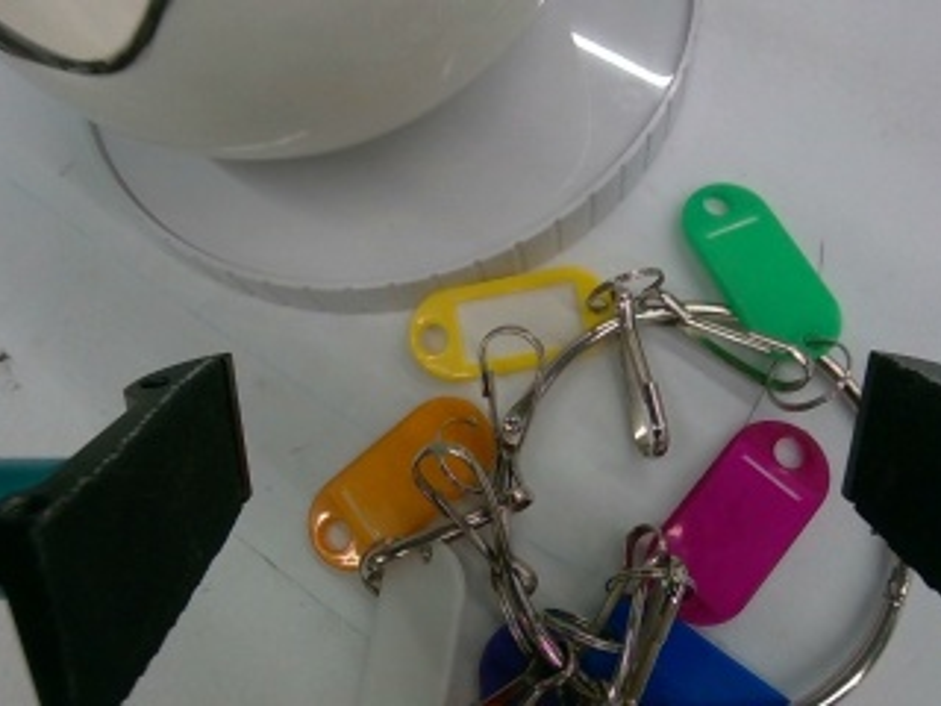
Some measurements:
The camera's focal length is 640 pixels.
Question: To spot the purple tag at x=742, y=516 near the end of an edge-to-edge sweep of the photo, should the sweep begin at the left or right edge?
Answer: left

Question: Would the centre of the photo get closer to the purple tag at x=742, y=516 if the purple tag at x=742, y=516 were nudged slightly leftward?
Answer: yes

